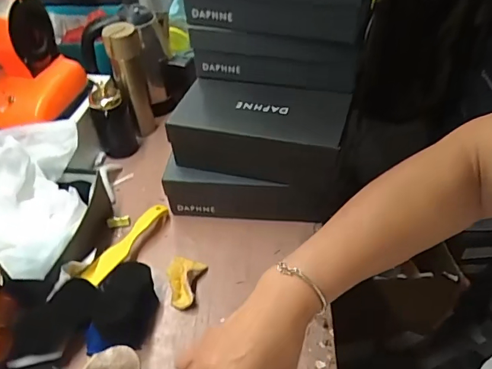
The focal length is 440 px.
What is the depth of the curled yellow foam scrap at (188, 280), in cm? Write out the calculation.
Edges: (192, 260), (174, 308)
True size ≈ 8.9 cm
Size in pixels = √((192 − 174)² + (308 − 260)²) = 51 px
Depth = focal length × true size ÷ size in pixels = 440 × 8.9 ÷ 51 = 76.8 cm
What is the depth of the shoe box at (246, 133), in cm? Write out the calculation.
Edges: (166, 122), (341, 142)
True size ≈ 31.7 cm
Size in pixels = √((341 − 166)² + (142 − 122)²) = 176 px
Depth = focal length × true size ÷ size in pixels = 440 × 31.7 ÷ 176 = 79.2 cm
